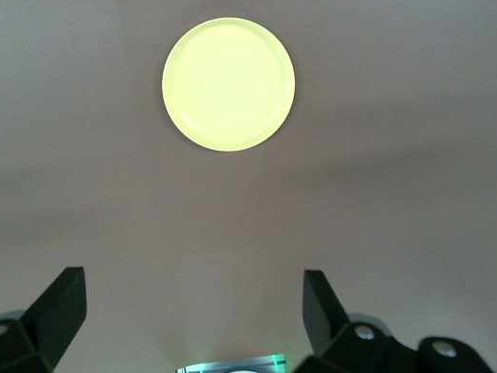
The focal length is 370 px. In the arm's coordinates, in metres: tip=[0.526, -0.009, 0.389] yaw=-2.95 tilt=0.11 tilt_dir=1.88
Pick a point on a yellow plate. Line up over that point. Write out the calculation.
Yellow plate: at (227, 75)
Where the gripper would land: (209, 126)
Offset right in the picture ≈ 0.027 m
Offset up in the picture ≈ 0.073 m
Picture right, in the arm's axes = (cos(yaw), sin(yaw)) = (cos(-2.95), sin(-2.95)) = (-0.982, -0.190)
Picture up, in the arm's axes = (-sin(yaw), cos(yaw)) = (0.190, -0.982)
Move = offset right × picture right + offset up × picture up = 0.027 × (-0.982, -0.190) + 0.073 × (0.190, -0.982) = (-0.013, -0.077) m
Goal = tip + move = (0.526, -0.009) + (-0.013, -0.077) = (0.513, -0.086) m
Distance to move = √((-0.013)² + (-0.077)²) = 0.078 m
Lined up to begin with (within 0.02 m)? 0.078 ≥ 0.02, so no
